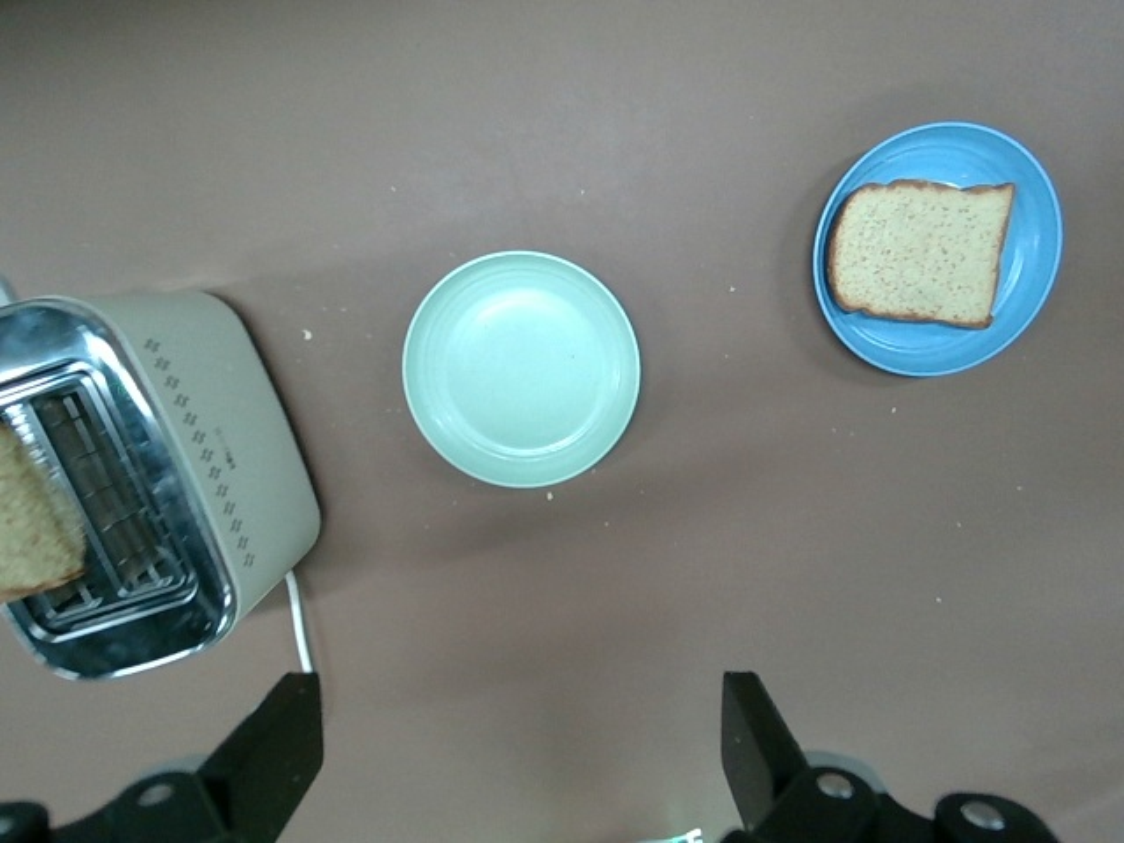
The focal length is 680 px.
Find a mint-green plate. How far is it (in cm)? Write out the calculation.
Location: (522, 367)
Edge pixels: (403, 369), (640, 369)
Size in the image = 640 − 403 = 237 px
Real size ≈ 19.8 cm
Distance from the camera = focal length × real size / size in the image = 680 × 19.8 / 237 = 56.8 cm
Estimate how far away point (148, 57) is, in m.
0.537
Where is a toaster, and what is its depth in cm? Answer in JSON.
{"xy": [230, 457], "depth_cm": 48.7}
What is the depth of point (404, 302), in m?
0.579
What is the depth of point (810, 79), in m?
0.536
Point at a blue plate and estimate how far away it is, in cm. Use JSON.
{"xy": [1040, 246], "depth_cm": 54.1}
